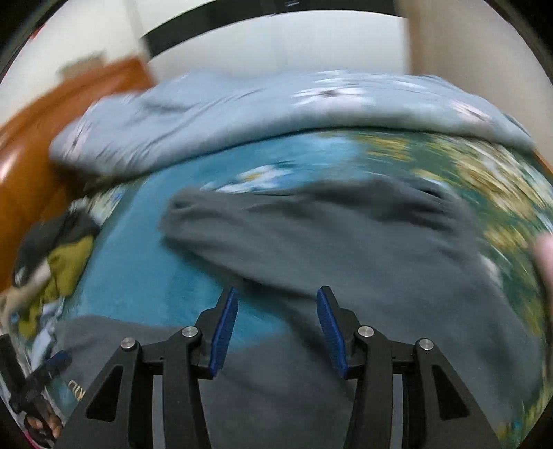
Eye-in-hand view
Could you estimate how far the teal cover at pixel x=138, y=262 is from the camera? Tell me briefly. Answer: Somewhere near 31.3 cm.
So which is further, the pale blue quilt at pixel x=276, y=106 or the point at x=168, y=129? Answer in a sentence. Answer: The point at x=168, y=129 is the farther one.
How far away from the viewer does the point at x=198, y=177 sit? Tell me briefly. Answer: Somewhere near 44.7 cm.
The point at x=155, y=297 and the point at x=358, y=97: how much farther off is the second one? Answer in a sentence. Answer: It's 14.9 cm deeper.
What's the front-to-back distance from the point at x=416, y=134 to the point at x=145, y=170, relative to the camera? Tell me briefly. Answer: Estimated 15.1 cm.
